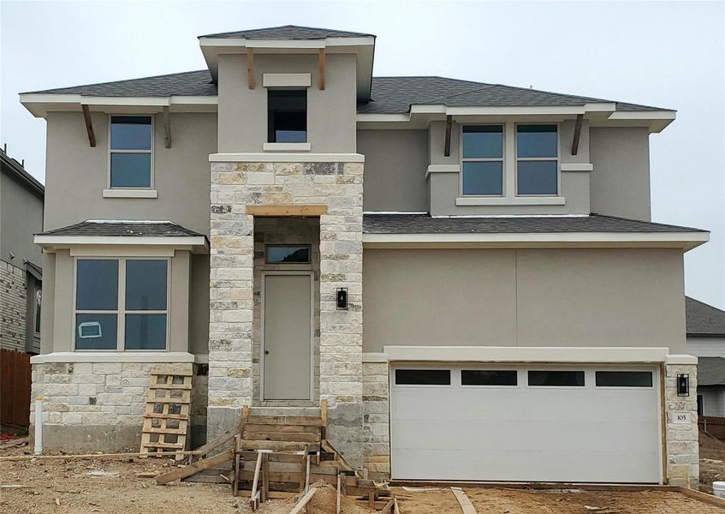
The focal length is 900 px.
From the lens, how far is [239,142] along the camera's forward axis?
52.0 ft

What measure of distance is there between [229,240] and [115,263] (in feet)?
8.01

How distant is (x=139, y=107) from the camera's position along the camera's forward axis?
1723 cm

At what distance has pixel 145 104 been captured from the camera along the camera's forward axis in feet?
55.9

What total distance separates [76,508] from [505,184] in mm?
10112

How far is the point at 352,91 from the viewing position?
16000mm

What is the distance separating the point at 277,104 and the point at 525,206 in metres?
5.15

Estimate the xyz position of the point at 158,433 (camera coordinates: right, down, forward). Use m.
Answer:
(-3.53, 3.05, 15.57)

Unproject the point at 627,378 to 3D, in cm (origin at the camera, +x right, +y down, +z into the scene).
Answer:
(476, 217, 1611)

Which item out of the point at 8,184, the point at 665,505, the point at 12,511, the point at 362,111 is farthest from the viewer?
the point at 8,184

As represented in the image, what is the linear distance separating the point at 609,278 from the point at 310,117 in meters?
6.06

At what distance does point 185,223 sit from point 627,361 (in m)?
8.64

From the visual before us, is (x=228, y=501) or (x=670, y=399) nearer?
(x=228, y=501)

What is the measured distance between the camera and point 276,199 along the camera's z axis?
50.7ft

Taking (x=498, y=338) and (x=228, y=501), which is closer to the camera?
(x=228, y=501)

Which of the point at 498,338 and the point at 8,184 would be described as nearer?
the point at 498,338

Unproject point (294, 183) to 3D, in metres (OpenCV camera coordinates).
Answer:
(-1.18, -1.26, 15.52)

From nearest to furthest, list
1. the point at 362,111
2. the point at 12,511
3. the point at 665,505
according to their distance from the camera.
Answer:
the point at 12,511, the point at 665,505, the point at 362,111

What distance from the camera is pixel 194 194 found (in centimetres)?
1750

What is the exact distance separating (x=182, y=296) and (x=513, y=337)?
6.00 meters

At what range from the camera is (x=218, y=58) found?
631 inches

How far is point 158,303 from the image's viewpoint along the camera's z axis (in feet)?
53.7

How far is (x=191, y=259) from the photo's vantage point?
1678cm
